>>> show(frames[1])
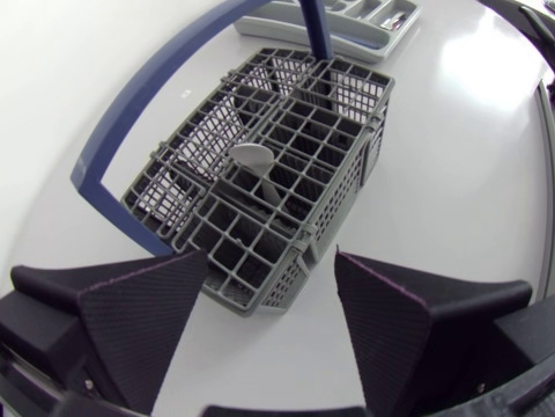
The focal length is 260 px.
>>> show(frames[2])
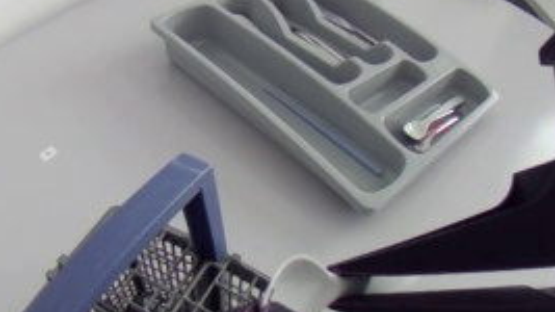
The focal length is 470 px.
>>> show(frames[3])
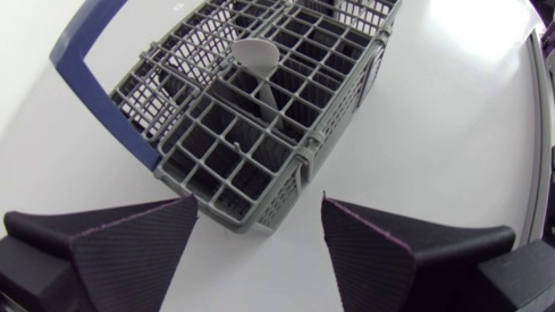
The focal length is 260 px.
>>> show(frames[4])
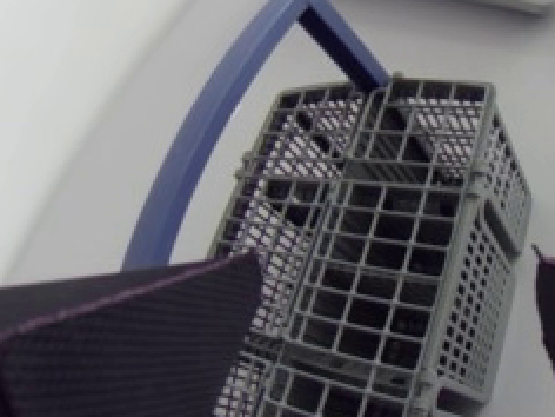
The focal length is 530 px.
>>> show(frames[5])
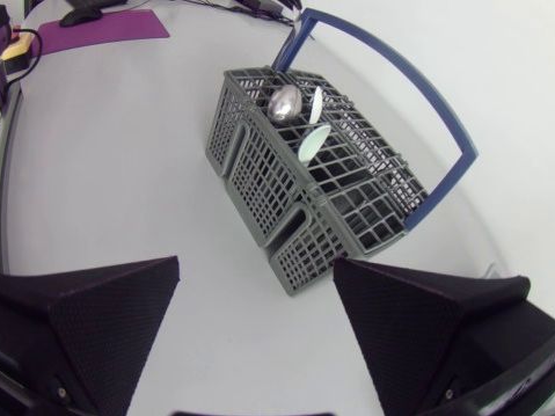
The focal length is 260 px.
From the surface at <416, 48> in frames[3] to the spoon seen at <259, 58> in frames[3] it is 26.4 centimeters.
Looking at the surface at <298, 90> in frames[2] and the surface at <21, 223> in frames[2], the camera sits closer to the surface at <21, 223> in frames[2].
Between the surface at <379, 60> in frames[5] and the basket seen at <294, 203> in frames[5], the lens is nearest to the basket seen at <294, 203> in frames[5].
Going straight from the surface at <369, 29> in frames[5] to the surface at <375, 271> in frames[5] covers 87.2 centimeters.
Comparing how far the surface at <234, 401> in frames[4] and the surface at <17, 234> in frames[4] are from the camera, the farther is the surface at <17, 234> in frames[4].
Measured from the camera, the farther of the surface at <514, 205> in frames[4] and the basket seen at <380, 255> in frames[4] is the surface at <514, 205> in frames[4].
